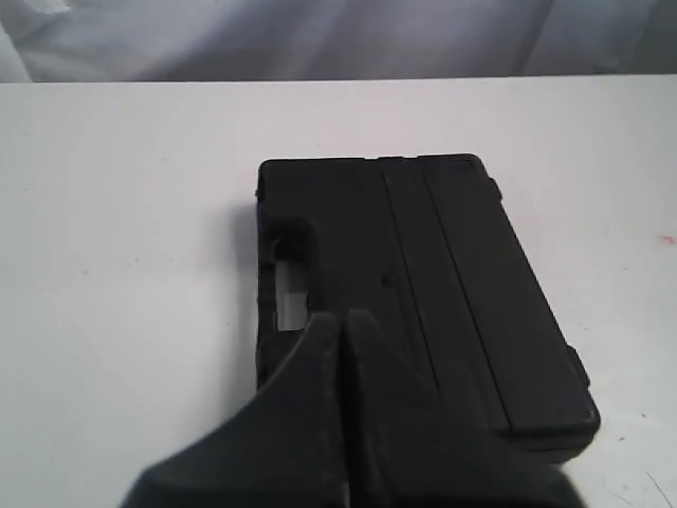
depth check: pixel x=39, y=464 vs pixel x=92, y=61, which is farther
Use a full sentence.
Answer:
Between pixel x=39, y=464 and pixel x=92, y=61, the one lying at greater depth is pixel x=92, y=61.
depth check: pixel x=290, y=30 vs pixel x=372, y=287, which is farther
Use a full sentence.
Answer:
Between pixel x=290, y=30 and pixel x=372, y=287, the one lying at greater depth is pixel x=290, y=30.
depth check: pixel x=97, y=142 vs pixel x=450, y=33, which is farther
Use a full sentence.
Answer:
Between pixel x=97, y=142 and pixel x=450, y=33, the one lying at greater depth is pixel x=450, y=33.
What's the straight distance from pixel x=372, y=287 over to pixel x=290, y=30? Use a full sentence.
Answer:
The actual distance between pixel x=372, y=287 and pixel x=290, y=30 is close to 55.7 centimetres.
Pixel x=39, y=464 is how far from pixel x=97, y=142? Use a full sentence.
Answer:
Pixel x=97, y=142 and pixel x=39, y=464 are 34.7 centimetres apart.
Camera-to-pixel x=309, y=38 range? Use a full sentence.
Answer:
The depth of pixel x=309, y=38 is 82.8 centimetres.
